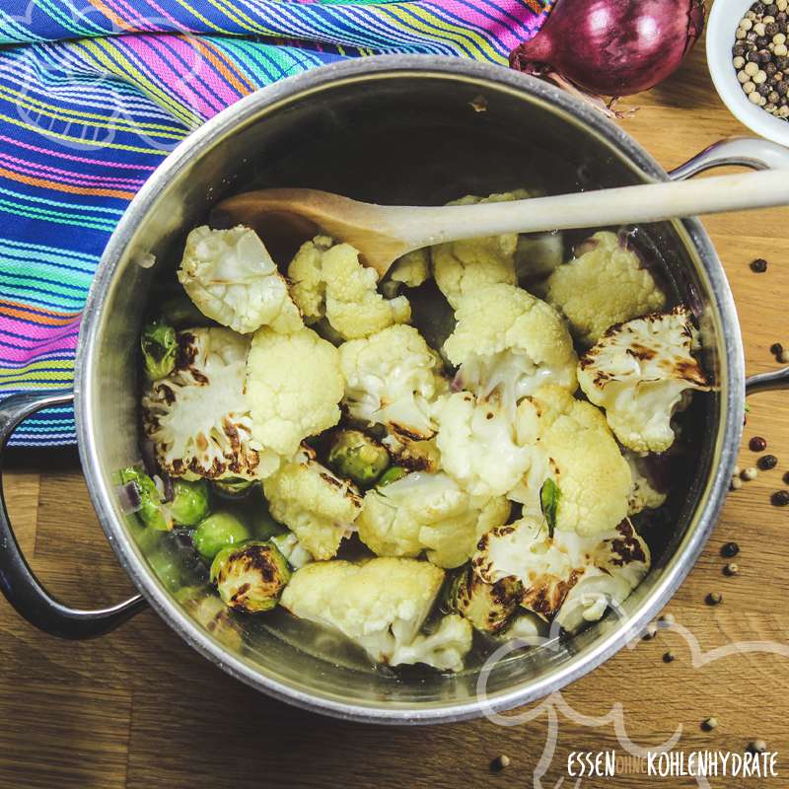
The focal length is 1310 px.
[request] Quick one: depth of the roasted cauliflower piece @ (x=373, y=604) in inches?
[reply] 20.6 inches.
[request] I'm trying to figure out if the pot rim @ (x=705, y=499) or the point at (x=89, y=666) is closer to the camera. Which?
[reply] The pot rim @ (x=705, y=499).
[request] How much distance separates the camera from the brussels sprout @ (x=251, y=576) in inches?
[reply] 20.9 inches.
